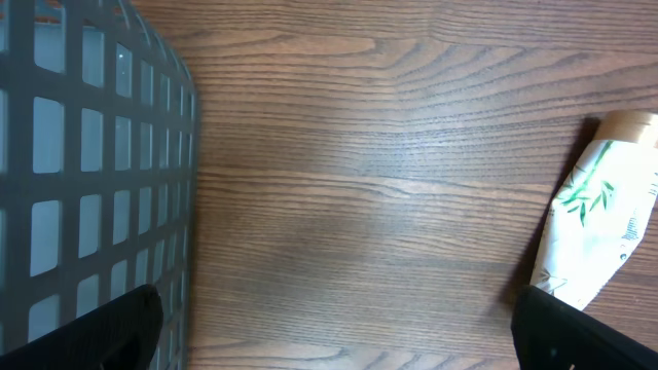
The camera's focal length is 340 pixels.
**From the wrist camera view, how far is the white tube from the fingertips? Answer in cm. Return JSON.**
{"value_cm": 28.0}

